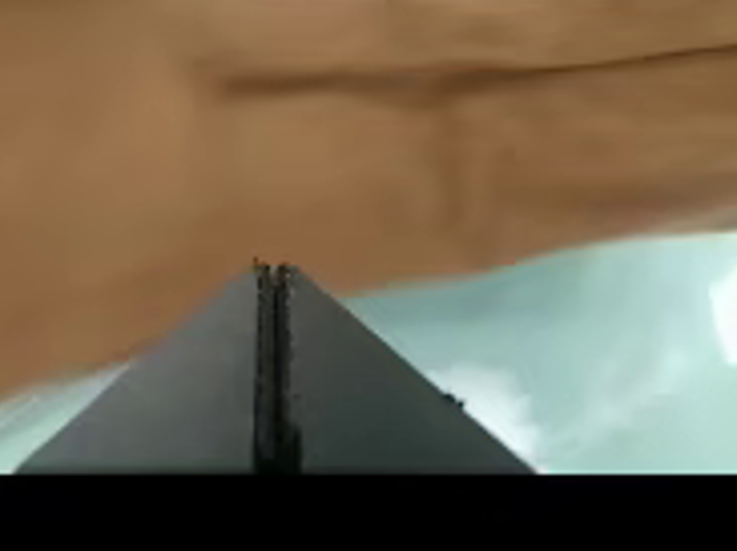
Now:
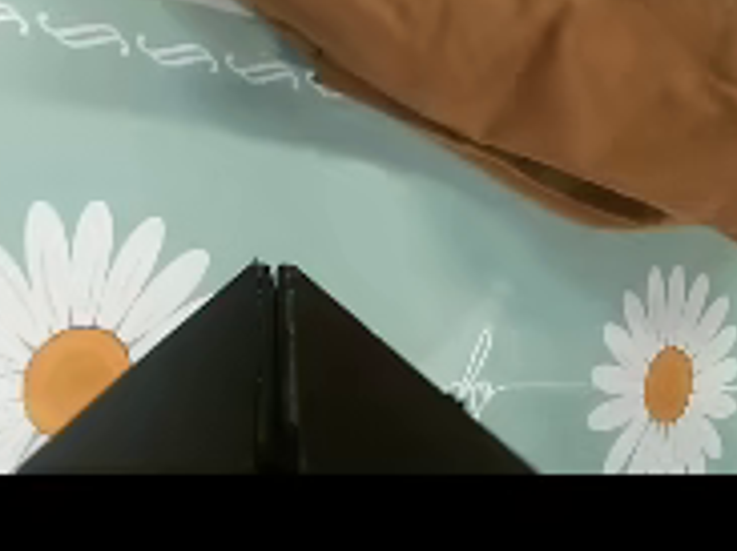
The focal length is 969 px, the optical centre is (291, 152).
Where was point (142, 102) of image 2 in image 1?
out of view
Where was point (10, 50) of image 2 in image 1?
out of view
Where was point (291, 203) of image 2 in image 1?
out of view
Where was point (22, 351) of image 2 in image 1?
out of view
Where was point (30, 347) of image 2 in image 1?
out of view
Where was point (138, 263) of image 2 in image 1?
out of view
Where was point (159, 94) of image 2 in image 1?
out of view
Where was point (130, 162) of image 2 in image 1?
out of view
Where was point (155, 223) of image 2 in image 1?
out of view
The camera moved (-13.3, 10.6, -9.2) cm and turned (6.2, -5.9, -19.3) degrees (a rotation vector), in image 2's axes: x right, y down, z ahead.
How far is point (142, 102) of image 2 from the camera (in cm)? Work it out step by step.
Match in image 1: out of view, so can't triangulate
Depth by eye: about 32.8 cm
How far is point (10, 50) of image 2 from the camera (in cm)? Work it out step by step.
Match in image 1: out of view, so can't triangulate
Depth by eye: about 30.3 cm
